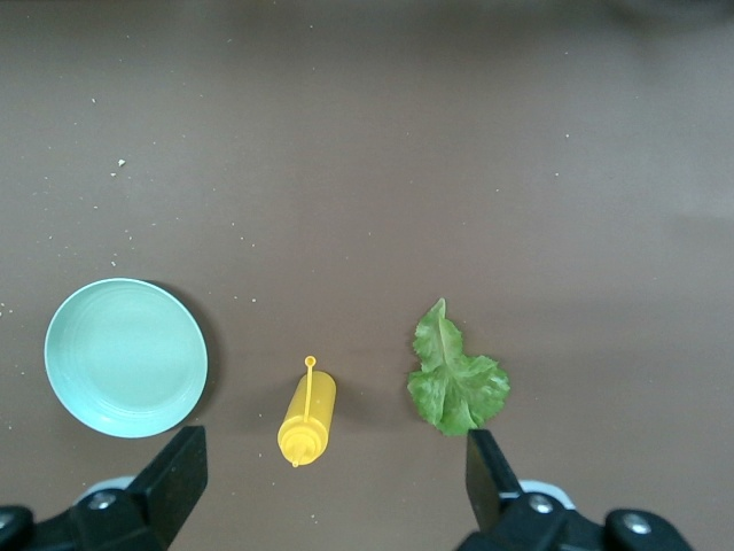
The leaf within 0.2 m of the fingers' ends? Answer yes or no.
Answer:
No.
Measure the sideways offset of the yellow squeeze bottle from the jaws. Use m.
Answer:
left: 0.046
